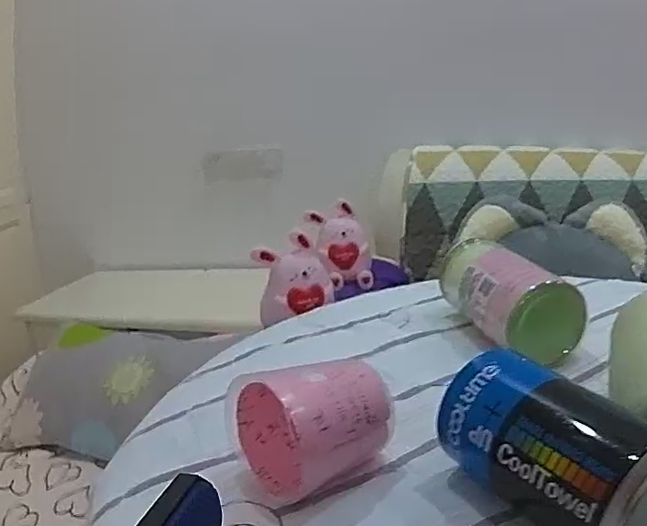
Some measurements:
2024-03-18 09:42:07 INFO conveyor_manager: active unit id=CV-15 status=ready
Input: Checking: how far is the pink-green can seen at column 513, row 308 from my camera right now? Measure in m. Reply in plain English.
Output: The pink-green can seen at column 513, row 308 appears at a camera distance of 0.354 m.
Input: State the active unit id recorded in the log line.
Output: The active unit id is CV-15.
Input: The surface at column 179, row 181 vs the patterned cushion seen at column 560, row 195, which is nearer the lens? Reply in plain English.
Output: Measured from the camera, the closer of the surface at column 179, row 181 and the patterned cushion seen at column 560, row 195 is the patterned cushion seen at column 560, row 195.
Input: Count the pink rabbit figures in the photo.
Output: There are two pink rabbit figures.
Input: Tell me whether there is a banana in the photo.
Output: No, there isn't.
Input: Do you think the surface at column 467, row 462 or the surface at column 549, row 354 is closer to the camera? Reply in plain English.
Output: Comparing the surface at column 467, row 462 with the surface at column 549, row 354, the nearer to the camera is the surface at column 467, row 462.
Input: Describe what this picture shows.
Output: A pink cup and some cylindrical containers lie on a round surface with a striped white covering, with pink rabbit figures, cushions and a plain wall behind.
